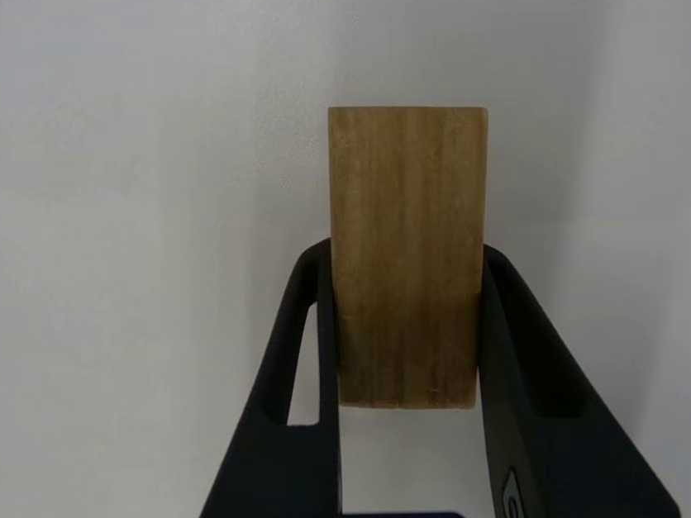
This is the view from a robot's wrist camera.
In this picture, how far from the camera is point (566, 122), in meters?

Point (566, 122) sits about 0.127 m away.

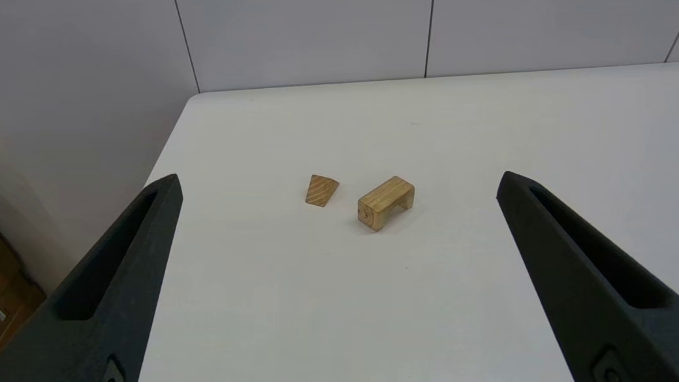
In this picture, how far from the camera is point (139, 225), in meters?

Point (139, 225) sits about 0.098 m away.

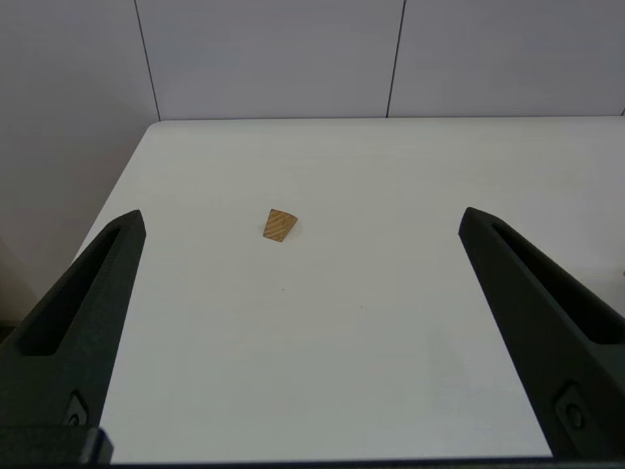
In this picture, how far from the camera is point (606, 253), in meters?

Point (606, 253) sits about 0.494 m away.

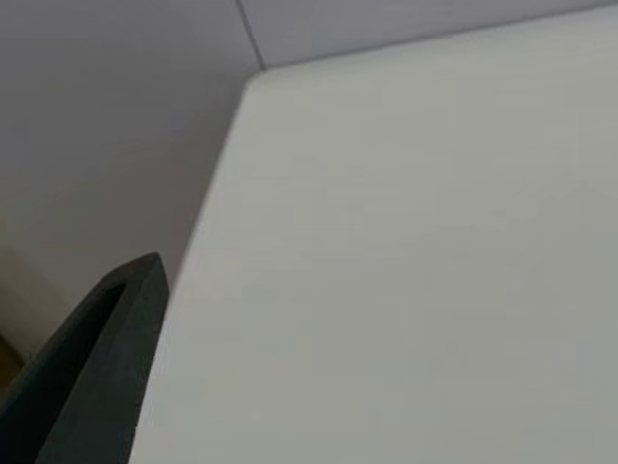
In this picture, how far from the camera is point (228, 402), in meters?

Point (228, 402) sits about 0.450 m away.

